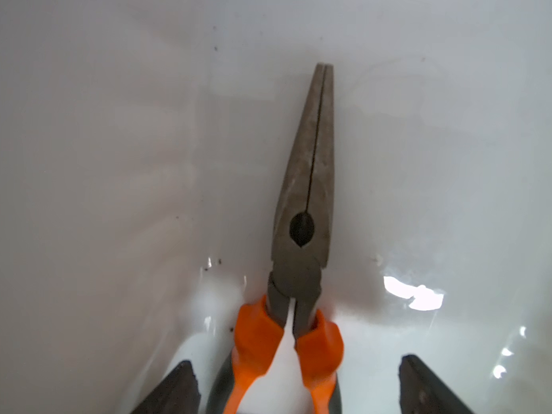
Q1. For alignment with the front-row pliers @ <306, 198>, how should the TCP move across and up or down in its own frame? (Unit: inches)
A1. right by 0.1, up by 2.2

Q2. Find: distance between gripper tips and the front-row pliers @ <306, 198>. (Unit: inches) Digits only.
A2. 2.3

